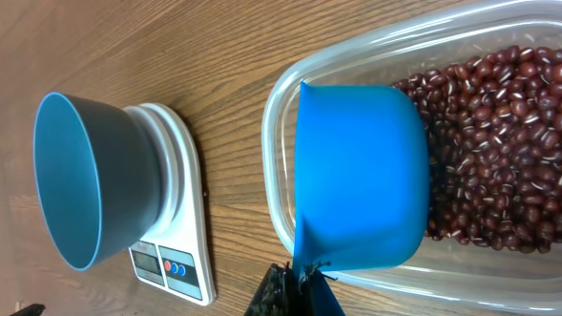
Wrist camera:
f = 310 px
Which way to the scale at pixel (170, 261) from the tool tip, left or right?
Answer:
left
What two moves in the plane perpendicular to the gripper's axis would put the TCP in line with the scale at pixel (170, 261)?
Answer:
15.1 cm to the left / 16.8 cm down
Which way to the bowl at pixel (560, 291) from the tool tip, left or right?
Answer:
right
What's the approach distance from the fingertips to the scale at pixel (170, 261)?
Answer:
20.2 cm
